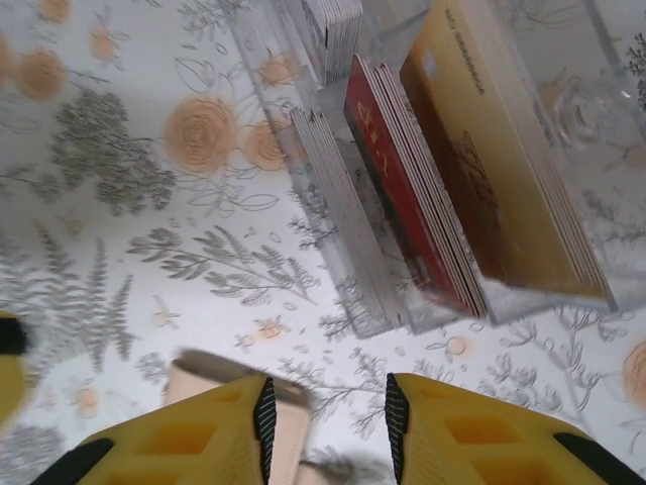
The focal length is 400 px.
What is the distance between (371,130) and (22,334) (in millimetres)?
154

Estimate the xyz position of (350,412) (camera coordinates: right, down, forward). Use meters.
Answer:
(0.013, 0.089, 0.206)

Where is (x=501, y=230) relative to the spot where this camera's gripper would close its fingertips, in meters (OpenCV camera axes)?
(0.054, -0.039, 0.031)

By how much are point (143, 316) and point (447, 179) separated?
0.587 ft

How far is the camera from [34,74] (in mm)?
227

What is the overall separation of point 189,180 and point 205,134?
0.086ft

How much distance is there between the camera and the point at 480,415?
7.0 centimetres

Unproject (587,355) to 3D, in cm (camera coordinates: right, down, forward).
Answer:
(12.6, 5.4, 18.8)

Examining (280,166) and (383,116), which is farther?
(280,166)

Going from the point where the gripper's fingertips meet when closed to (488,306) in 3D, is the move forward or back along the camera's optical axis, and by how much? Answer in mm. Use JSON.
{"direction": "forward", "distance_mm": 28}

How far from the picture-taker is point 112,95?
0.722 feet

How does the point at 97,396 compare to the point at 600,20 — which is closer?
the point at 600,20

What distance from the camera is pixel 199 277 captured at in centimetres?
21.6

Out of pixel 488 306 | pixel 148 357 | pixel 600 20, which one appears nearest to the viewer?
pixel 488 306

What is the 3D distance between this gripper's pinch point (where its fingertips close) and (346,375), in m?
0.118

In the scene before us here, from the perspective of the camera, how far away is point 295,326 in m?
0.209

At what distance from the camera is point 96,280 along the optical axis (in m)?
0.226

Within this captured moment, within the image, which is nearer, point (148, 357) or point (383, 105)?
point (383, 105)

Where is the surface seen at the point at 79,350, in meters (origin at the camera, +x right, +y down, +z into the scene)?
(-0.145, 0.063, 0.229)

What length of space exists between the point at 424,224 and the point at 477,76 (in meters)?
0.046

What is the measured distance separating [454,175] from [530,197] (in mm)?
41

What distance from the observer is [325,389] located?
0.208 meters

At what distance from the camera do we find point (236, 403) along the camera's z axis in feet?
0.247

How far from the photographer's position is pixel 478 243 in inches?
5.65

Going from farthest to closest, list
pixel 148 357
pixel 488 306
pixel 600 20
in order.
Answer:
pixel 148 357 > pixel 600 20 > pixel 488 306

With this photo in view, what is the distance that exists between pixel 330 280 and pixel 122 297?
120 mm

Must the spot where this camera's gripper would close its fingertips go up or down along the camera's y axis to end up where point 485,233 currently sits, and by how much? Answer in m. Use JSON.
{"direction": "up", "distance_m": 0.038}
